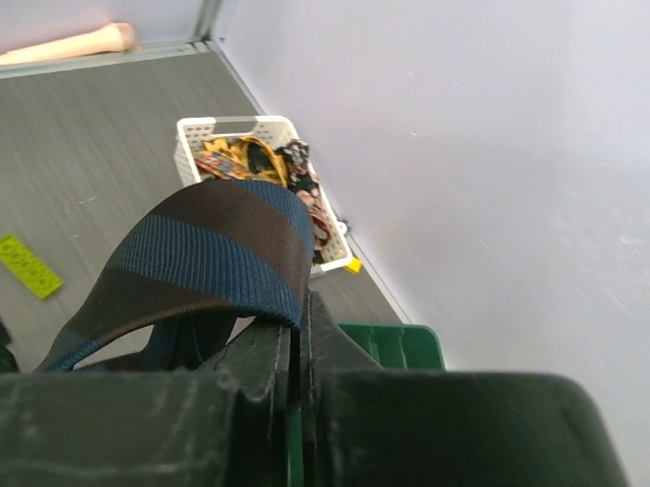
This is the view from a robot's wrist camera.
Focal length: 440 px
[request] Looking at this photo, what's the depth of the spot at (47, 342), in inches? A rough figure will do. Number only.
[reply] 21
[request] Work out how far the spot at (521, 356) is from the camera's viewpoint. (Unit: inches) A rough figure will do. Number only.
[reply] 28
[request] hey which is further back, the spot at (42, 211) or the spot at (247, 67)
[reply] spot at (247, 67)
